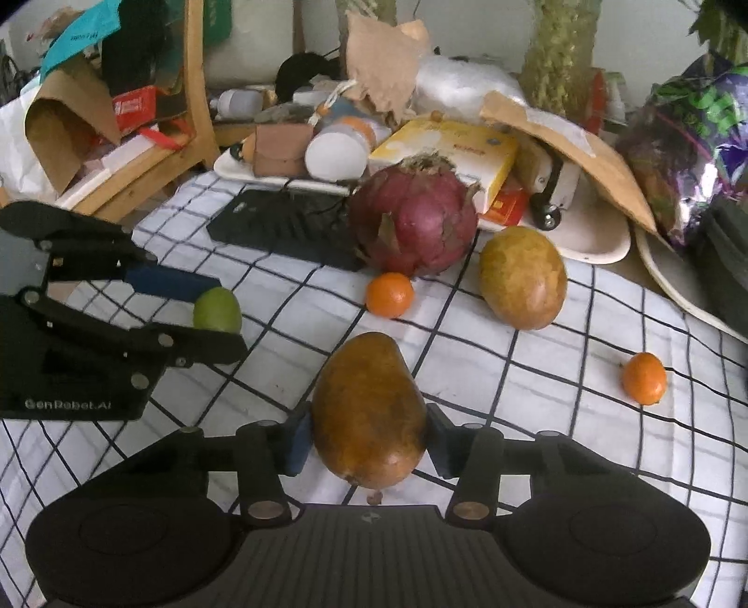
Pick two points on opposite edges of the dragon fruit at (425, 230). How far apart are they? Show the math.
Actual size ≈ 7.0 cm
Endpoints: (392, 164), (445, 270)
Apparent size = sqrt((445 - 392)^2 + (270 - 164)^2) = 119 px
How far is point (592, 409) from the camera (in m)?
0.163
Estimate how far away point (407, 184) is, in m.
0.179
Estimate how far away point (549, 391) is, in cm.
17.4
